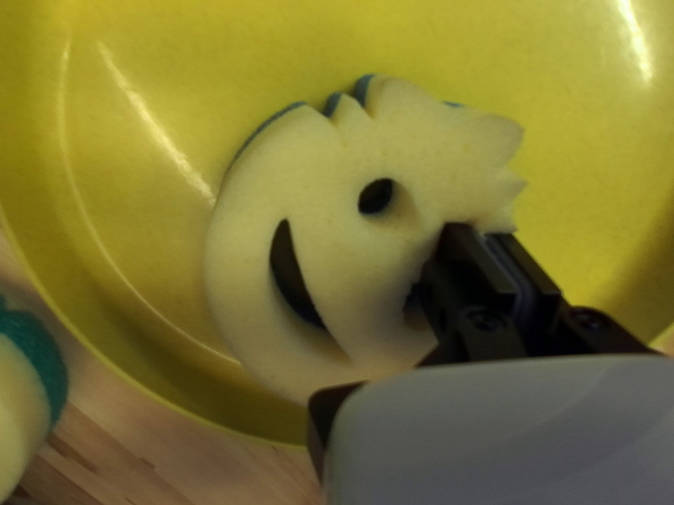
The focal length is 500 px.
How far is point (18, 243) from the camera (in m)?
0.167
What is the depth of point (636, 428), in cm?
6.8
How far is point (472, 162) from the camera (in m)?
0.143
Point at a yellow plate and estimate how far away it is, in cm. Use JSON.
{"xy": [128, 88], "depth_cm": 16.8}
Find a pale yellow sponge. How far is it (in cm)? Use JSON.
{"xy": [352, 177], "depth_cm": 14.8}
